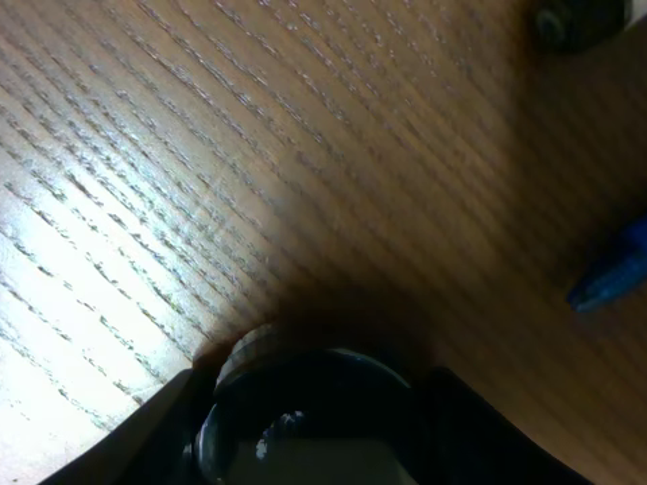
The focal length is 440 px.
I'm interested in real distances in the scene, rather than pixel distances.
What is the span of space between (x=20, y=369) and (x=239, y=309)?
52 mm

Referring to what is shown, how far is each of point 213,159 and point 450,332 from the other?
6.3cm

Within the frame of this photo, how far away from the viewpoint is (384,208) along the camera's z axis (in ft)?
0.299

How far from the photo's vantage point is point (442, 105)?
87 mm

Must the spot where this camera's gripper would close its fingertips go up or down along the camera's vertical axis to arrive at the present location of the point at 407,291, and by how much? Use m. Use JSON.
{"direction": "up", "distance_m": 0.024}

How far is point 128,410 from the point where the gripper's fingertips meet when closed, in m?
0.044

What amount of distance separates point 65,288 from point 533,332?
103 millimetres

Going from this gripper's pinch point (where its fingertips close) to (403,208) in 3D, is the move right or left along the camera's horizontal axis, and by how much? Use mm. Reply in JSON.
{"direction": "right", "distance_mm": 18}

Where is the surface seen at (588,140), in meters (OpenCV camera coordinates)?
(0.054, -0.021, 0.089)

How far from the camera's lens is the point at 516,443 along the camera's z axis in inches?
2.54

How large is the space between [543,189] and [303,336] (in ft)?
0.191

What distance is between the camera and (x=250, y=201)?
0.296ft

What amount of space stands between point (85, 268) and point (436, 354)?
0.259 ft

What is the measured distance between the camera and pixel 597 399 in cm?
10.2

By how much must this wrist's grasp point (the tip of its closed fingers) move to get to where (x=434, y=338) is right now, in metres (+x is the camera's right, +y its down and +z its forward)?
(0.026, -0.013, 0.003)

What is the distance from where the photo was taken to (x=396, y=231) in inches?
3.63

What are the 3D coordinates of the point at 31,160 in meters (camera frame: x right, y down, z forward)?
(-0.059, -0.017, 0.087)

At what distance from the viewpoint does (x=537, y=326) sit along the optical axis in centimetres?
9.8

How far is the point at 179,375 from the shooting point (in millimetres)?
88

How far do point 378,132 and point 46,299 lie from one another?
0.260ft

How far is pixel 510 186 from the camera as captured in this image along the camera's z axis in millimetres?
91

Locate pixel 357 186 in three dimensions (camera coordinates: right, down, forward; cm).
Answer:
(0.7, -1.1, 9.0)
